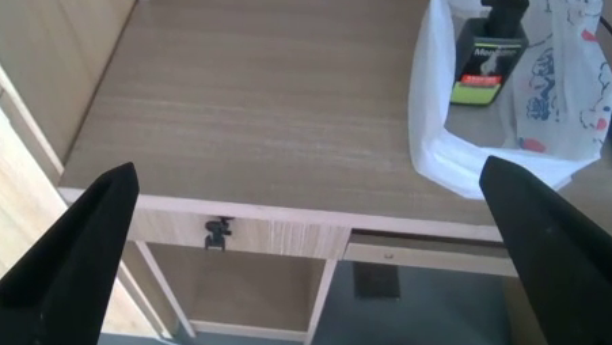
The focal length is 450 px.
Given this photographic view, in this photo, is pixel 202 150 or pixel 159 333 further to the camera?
pixel 159 333

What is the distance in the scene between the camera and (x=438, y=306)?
110.9cm

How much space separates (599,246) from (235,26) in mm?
565

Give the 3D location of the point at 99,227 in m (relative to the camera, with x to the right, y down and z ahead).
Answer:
(-0.049, 0.013, 0.102)

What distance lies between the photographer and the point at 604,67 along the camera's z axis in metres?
0.45

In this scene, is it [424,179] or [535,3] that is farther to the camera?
[535,3]

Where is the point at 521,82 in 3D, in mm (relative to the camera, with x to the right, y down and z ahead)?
(250, -104, 550)

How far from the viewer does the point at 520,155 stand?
39.6 centimetres

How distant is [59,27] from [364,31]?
0.37m

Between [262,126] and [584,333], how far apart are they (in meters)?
0.43

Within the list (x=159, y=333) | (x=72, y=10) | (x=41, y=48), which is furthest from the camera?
(x=159, y=333)

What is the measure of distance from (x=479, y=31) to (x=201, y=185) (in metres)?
0.32

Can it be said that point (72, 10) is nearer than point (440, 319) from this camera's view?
Yes

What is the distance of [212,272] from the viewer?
3.199ft

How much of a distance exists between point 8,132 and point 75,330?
0.37m

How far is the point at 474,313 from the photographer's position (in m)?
1.11

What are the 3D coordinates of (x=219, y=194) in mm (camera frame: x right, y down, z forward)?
(-88, 23, 442)

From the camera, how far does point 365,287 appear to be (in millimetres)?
1113

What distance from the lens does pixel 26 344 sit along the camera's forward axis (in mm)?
71

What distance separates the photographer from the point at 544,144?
495mm

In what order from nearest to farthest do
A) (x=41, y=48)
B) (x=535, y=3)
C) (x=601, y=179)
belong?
(x=41, y=48)
(x=601, y=179)
(x=535, y=3)

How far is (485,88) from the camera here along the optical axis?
0.52 m

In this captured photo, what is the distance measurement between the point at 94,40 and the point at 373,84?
333 millimetres
